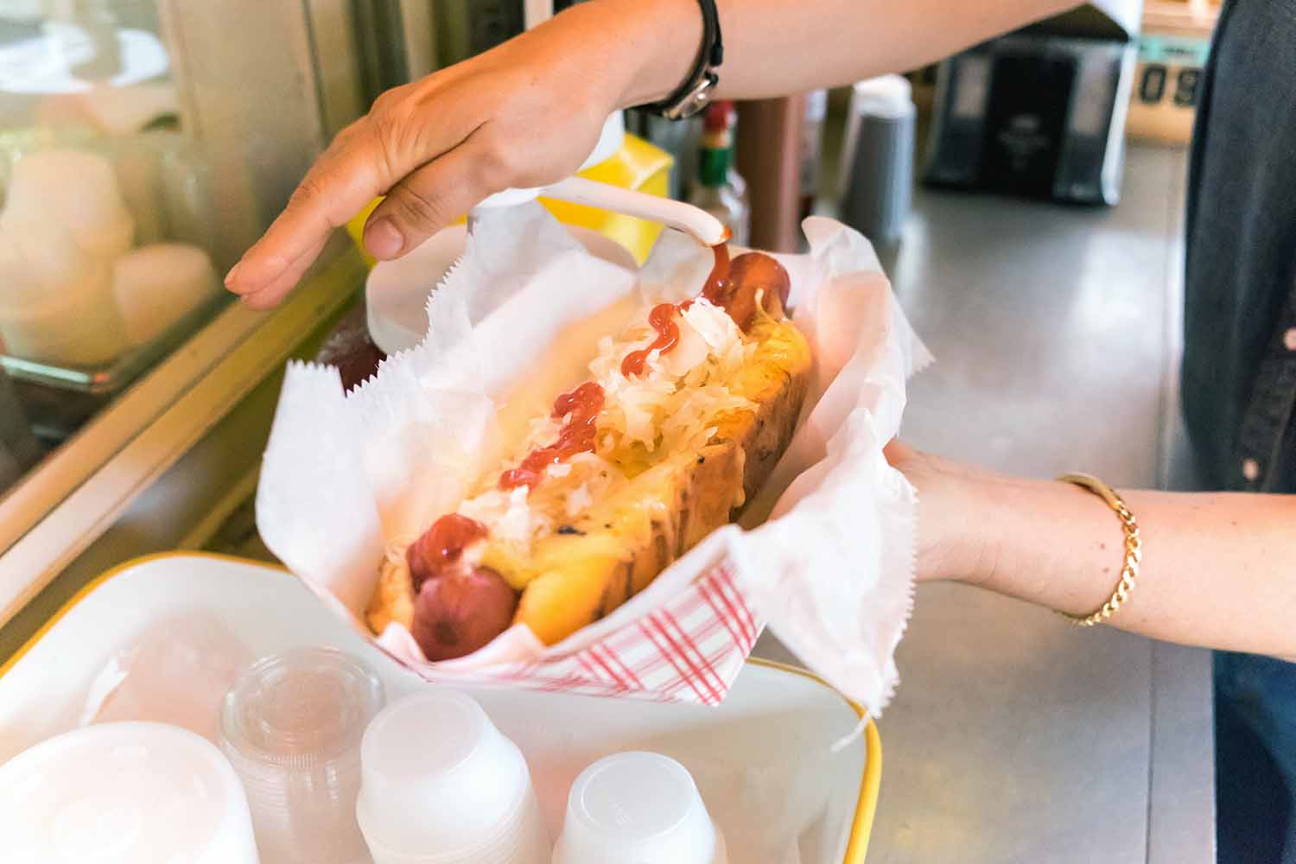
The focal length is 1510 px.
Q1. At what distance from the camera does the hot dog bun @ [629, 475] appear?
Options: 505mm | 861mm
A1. 505mm

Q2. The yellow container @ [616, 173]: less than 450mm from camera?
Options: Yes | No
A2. No

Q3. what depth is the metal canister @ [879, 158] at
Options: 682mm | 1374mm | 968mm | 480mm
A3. 968mm

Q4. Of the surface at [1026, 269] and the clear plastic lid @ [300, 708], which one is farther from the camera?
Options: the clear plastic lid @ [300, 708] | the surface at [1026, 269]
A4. the surface at [1026, 269]

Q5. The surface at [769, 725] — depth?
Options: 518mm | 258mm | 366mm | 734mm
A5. 518mm

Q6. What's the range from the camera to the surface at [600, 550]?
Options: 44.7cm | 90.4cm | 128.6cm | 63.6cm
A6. 44.7cm

